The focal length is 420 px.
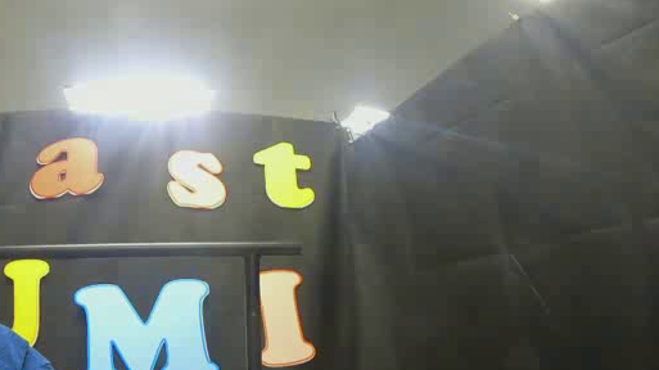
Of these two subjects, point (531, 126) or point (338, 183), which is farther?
point (338, 183)

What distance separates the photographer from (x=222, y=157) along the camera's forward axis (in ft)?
4.45

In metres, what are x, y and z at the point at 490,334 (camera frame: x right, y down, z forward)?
(0.380, 0.350, 0.833)

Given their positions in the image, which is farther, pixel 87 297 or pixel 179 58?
pixel 179 58

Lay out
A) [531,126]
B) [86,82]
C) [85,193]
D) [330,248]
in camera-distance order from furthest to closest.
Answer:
[86,82] → [330,248] → [85,193] → [531,126]

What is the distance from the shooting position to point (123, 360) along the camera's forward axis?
893mm

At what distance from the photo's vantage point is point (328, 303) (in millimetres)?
1279

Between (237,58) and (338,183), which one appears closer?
(338,183)

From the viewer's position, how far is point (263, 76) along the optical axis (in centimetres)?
289.1

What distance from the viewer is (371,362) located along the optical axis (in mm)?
1144

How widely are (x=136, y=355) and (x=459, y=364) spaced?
842mm

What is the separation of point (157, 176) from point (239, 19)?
1.53m

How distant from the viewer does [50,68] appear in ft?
7.31

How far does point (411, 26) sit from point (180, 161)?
196.6 cm

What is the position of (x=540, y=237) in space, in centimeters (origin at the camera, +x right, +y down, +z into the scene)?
(43.9, 8.9, 77.3)

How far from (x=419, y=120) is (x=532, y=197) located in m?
0.48

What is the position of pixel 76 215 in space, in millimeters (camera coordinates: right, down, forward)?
(-746, 70, 1069)

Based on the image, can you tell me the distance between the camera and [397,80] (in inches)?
123.18

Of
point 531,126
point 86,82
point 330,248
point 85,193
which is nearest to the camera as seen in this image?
point 531,126

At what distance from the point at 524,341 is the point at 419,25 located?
2351 mm

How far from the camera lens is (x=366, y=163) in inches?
57.19

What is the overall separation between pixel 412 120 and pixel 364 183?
0.33 m

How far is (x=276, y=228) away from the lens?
1.32 metres
